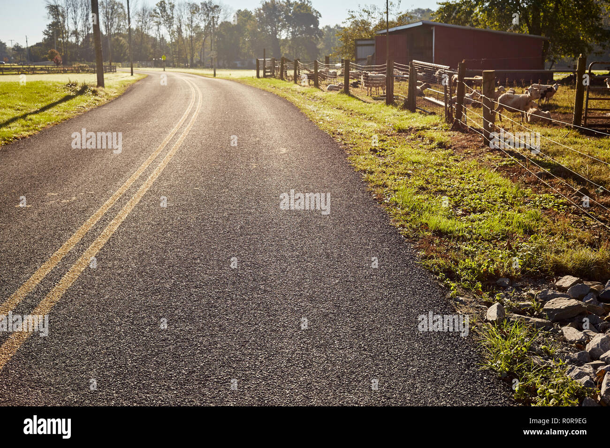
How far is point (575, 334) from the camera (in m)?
3.68
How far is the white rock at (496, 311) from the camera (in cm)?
394.9
